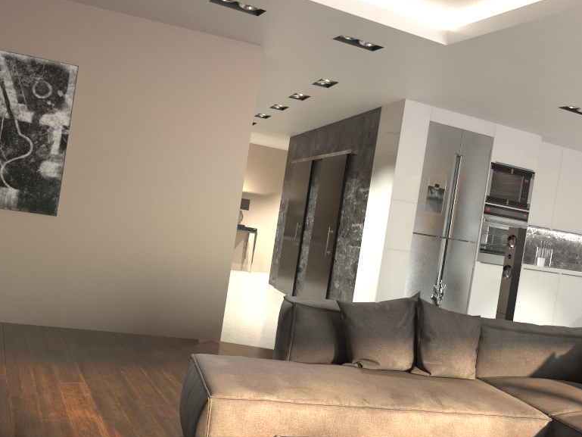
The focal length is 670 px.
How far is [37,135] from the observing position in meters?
5.23

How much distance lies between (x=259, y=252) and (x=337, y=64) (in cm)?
787

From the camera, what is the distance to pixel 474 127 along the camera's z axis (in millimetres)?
7119

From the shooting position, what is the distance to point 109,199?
5.40 meters

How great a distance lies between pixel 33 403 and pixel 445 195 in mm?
4791

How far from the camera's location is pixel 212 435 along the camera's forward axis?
8.34 ft

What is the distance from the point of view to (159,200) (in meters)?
5.50

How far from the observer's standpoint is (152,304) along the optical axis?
5504 millimetres

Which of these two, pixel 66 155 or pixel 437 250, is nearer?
pixel 66 155

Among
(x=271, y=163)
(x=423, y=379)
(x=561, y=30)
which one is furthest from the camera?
(x=271, y=163)

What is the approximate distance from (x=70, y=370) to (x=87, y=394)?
19.2 inches

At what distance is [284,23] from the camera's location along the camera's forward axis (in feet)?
16.1

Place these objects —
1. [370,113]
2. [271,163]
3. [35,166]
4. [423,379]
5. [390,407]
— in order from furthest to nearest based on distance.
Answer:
[271,163] > [370,113] > [35,166] > [423,379] > [390,407]

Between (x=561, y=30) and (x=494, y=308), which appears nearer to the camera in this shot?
(x=561, y=30)

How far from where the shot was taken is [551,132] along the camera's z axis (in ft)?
23.8

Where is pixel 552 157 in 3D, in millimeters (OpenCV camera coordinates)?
(3198, -742, 7925)

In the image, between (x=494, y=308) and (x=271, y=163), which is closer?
(x=494, y=308)

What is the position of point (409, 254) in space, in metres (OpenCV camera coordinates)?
(1.23, 0.37, 6.87)

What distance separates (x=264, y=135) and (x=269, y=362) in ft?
28.7

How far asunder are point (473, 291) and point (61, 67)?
15.3 ft

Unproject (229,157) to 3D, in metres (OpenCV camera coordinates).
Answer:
(-0.50, -0.50, 5.62)

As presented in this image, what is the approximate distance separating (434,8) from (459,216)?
9.89ft

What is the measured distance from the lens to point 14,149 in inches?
205
